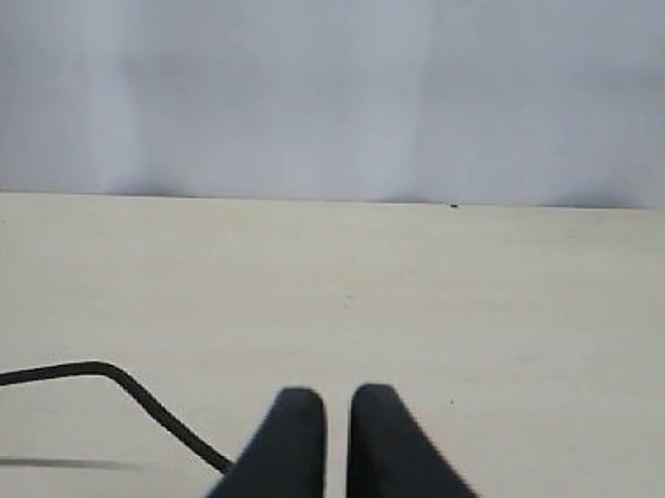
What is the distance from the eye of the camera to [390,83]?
55.8 cm

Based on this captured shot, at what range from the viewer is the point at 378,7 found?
1.731 feet

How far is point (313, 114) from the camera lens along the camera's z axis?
1.869 ft

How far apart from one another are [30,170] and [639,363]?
1.368ft

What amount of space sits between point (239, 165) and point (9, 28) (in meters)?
0.169

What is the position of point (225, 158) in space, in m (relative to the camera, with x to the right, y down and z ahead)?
(-0.073, -0.062, 0.590)

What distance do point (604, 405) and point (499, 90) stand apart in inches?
9.25

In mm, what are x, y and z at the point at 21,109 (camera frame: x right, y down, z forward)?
(-208, -93, 576)

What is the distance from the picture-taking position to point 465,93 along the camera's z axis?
0.564 m

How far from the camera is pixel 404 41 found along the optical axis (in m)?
0.541

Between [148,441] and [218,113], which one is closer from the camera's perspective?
[148,441]

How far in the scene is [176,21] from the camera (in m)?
0.535

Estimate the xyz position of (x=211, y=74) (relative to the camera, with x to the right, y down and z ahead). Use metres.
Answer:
(-0.078, -0.112, 0.555)

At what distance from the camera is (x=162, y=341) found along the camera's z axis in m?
0.440

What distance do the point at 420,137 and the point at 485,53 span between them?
0.232ft

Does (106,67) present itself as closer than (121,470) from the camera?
No

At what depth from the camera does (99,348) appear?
43.3 centimetres

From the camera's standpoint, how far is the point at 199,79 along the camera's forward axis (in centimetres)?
55.7

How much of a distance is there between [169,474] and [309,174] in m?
0.289

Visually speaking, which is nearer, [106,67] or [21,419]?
[21,419]

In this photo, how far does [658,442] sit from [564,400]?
44mm
